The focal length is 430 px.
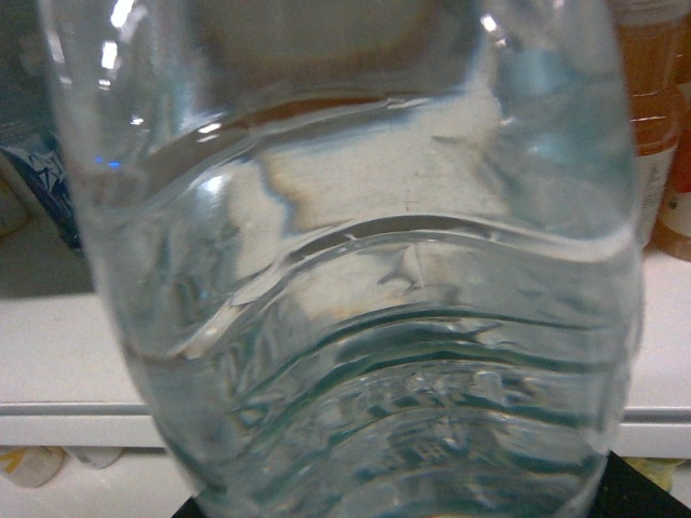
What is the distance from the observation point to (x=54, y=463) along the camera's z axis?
2.038 feet

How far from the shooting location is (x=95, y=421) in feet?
1.031

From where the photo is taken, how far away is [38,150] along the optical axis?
0.425 m

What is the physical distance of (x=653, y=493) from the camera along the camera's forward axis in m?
0.060

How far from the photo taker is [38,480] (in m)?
0.603

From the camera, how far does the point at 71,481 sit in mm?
619

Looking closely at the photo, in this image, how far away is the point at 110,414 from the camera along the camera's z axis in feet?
1.021

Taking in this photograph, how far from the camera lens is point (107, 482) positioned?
0.606 metres

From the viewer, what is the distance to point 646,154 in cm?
22.5
